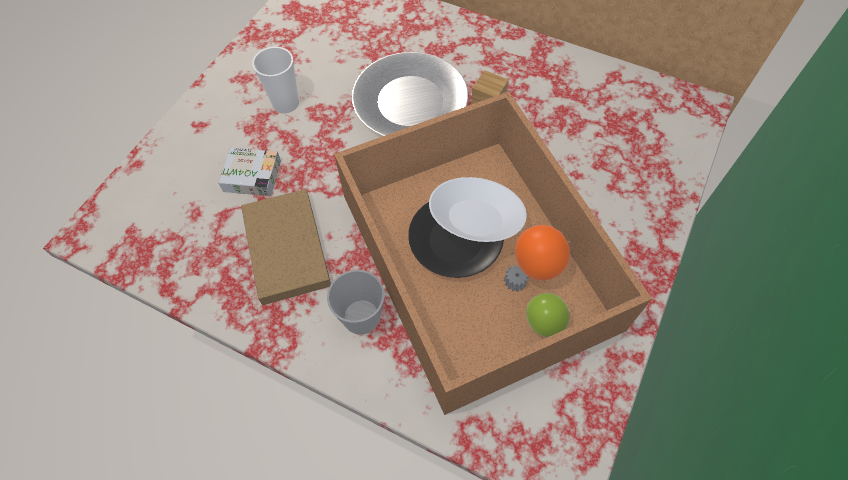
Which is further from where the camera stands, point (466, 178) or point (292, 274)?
point (466, 178)

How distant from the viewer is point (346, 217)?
1003mm

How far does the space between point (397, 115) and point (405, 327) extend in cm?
41.6

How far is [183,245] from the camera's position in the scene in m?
0.981

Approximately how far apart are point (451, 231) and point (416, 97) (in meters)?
0.348

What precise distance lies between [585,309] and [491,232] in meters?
0.184

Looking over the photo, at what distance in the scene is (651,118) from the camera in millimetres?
1097

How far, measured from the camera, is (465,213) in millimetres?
955

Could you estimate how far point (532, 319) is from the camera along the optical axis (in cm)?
86.0

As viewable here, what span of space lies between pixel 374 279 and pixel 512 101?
0.364 m

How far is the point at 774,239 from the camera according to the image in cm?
79.9

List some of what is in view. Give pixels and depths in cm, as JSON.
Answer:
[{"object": "gear", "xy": [515, 278], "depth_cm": 91.5}]

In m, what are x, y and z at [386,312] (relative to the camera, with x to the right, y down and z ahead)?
(-0.057, 0.111, 0.919)

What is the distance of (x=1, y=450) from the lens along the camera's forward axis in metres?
1.579

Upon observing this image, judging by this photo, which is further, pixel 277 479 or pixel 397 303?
pixel 277 479

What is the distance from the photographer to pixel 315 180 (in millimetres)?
1040

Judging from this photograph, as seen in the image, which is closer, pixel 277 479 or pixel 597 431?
pixel 597 431

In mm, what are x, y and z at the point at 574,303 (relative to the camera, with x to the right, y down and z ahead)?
(229, 97, 919)
